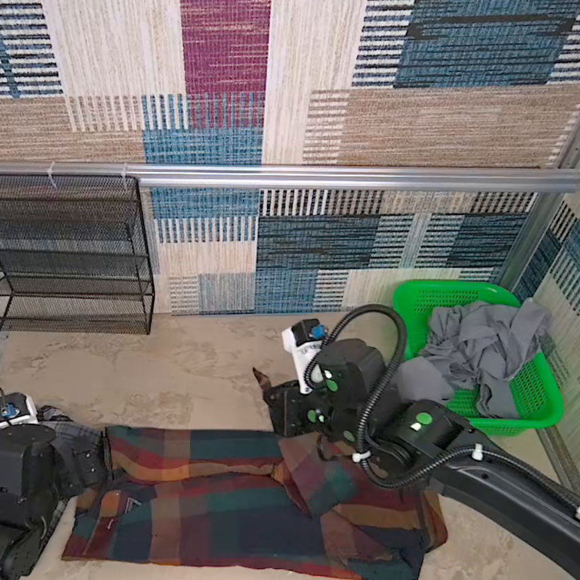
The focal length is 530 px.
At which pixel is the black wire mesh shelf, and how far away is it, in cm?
(46, 253), 113.0 cm
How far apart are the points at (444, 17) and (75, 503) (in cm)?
98.4
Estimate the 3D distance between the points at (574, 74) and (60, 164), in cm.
88.5
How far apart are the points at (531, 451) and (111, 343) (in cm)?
89.3
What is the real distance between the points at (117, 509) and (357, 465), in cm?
50.8
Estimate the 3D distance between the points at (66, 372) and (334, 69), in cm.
77.8
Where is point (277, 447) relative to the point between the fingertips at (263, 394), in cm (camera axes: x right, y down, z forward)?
1.9, 7.6, -0.9
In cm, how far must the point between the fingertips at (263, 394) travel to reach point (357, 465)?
23.5
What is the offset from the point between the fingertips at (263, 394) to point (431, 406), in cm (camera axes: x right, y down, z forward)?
16.2, 0.2, -21.1
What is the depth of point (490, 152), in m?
0.975
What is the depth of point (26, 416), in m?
0.631
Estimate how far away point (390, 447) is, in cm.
54.0
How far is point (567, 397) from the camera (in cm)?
101.0
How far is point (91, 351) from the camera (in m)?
1.177
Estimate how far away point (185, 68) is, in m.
0.842
